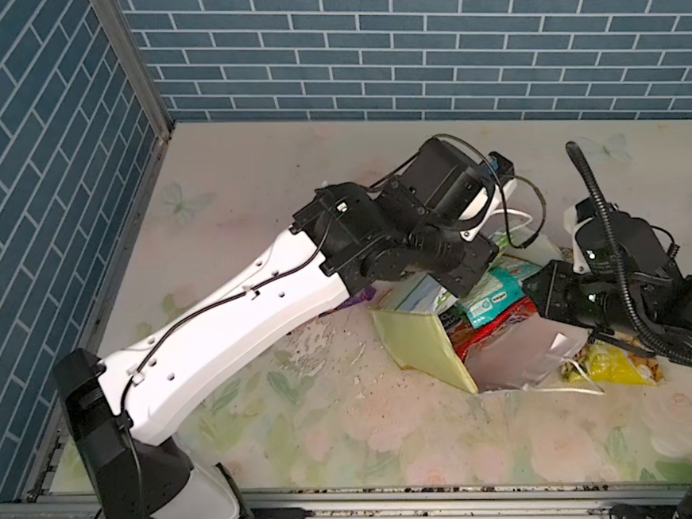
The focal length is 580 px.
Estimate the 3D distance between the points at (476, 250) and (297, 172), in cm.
63.4
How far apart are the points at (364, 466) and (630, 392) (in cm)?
40.8
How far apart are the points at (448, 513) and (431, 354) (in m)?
0.27
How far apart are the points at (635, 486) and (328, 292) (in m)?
0.63
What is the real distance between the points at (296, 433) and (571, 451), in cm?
39.4
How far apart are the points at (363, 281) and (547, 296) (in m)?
0.25
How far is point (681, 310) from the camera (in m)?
0.51
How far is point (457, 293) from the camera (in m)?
0.61
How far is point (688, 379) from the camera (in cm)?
89.8
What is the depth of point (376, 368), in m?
0.91
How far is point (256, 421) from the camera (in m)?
0.86
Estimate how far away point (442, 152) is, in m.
0.51
